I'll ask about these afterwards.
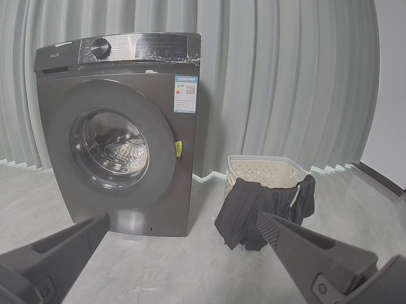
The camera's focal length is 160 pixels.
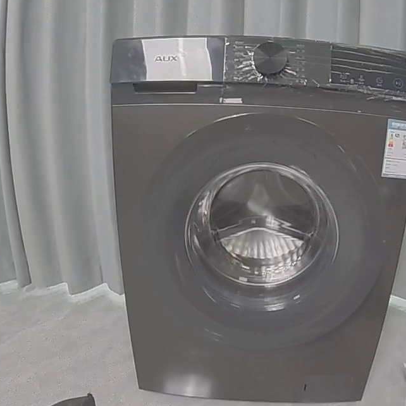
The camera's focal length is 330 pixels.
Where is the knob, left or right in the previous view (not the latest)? Left.
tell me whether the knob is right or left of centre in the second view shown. Right.
